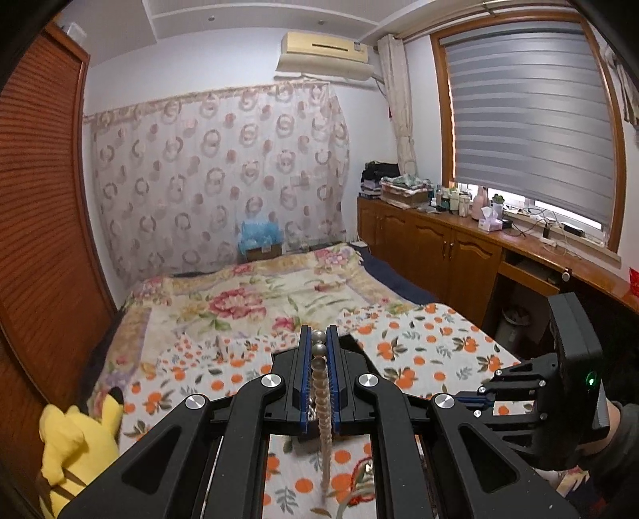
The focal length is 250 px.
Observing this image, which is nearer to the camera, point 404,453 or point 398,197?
point 404,453

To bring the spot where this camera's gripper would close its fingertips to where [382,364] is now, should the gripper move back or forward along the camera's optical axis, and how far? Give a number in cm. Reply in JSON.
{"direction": "forward", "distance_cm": 25.3}

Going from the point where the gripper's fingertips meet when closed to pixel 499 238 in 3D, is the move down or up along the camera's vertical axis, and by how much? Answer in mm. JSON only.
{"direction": "up", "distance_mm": 223}

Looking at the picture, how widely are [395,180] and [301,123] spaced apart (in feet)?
3.104

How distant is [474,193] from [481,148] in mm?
376

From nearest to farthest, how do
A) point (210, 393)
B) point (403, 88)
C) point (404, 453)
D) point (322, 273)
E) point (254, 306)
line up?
point (404, 453), point (210, 393), point (254, 306), point (322, 273), point (403, 88)

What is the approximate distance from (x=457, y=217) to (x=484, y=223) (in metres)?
0.328

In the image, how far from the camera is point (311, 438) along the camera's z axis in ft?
0.869

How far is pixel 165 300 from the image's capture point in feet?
3.598

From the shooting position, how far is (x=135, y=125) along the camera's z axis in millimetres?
1291

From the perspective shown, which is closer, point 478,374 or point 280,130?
point 478,374

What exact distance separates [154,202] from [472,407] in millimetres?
2183

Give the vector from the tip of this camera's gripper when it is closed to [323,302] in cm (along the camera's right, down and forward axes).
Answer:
(2.0, 10.3, 95.2)

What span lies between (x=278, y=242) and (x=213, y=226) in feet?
1.904

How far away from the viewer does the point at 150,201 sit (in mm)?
1602

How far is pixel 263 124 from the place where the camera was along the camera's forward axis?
175.1cm

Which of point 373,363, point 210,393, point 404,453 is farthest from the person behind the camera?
point 373,363

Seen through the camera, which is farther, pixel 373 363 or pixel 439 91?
pixel 439 91

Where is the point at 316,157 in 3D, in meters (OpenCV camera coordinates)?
(-0.020, -1.007, 2.008)

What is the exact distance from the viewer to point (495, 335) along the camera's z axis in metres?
1.351

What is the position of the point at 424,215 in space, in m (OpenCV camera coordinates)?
(0.741, -0.393, 1.592)

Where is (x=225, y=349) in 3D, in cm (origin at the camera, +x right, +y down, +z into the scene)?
(-30.1, 25.1, 72.1)

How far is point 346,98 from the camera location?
74.23 inches

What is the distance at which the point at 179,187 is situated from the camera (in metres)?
1.670

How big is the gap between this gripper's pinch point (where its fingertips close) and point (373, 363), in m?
0.299

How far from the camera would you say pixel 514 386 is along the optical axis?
0.150m

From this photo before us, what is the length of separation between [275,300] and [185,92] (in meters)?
1.841
